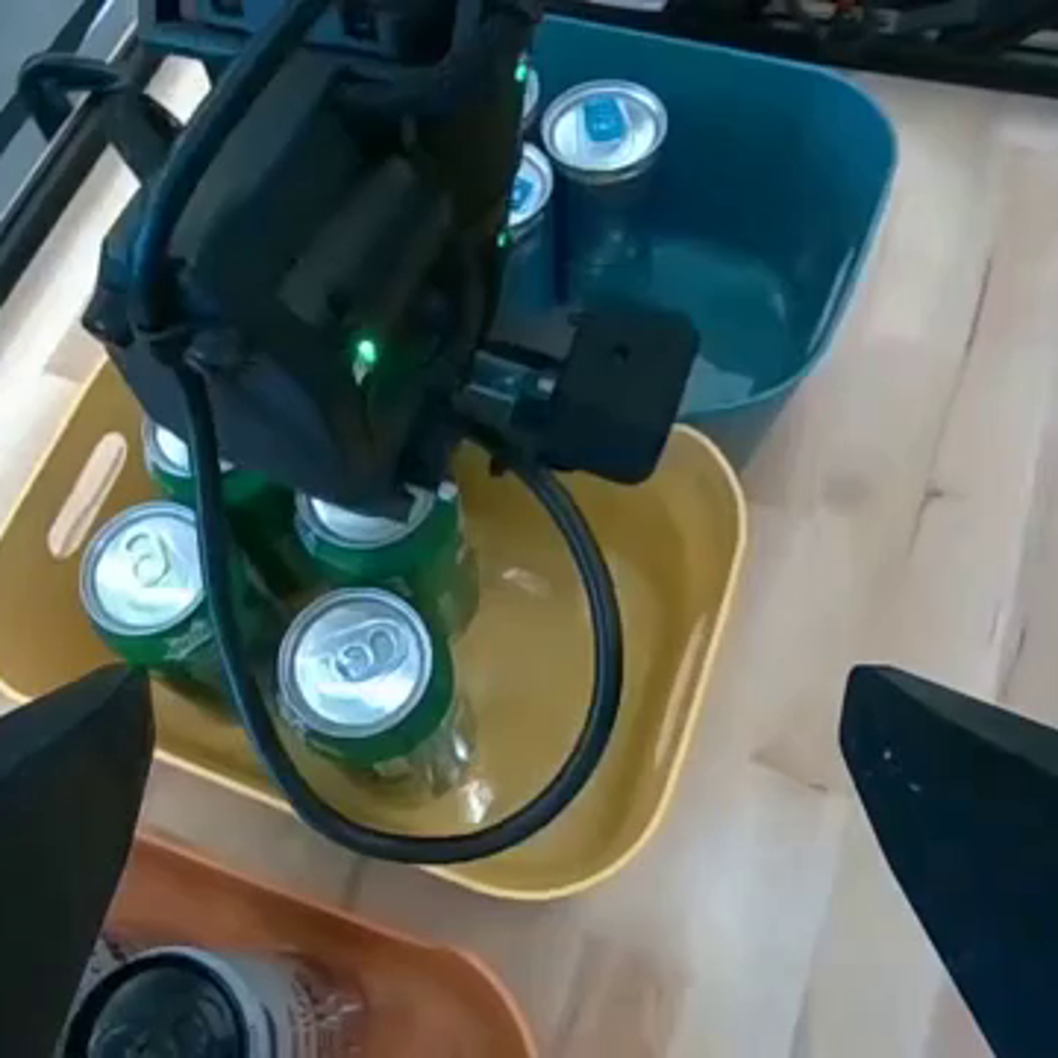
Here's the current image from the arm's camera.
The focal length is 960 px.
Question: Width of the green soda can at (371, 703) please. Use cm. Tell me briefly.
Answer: 5.6 cm

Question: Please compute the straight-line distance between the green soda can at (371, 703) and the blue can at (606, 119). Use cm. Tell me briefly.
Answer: Just about 26.5 cm.

